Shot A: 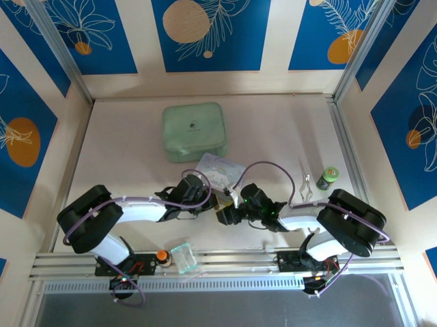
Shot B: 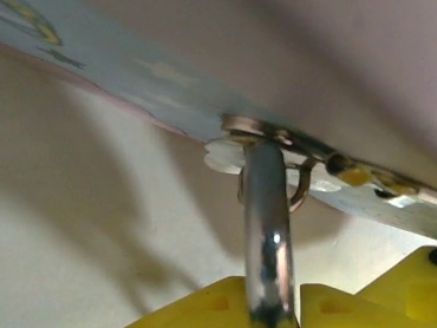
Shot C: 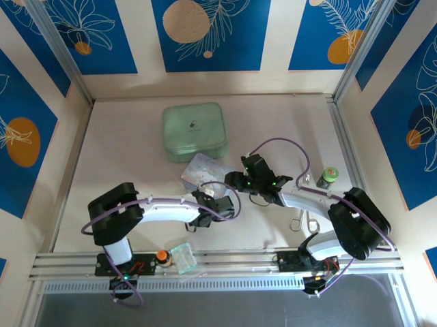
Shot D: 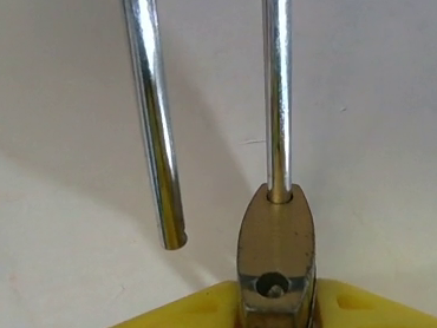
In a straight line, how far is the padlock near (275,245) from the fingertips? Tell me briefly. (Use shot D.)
Distance from the fingertips to the padlock near (275,245): 1.8 cm.
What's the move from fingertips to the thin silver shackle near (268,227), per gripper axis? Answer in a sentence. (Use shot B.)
The arm brings its fingertips to the thin silver shackle near (268,227) by translating the gripper 0.2 cm left, 3.1 cm up and 1.5 cm back.
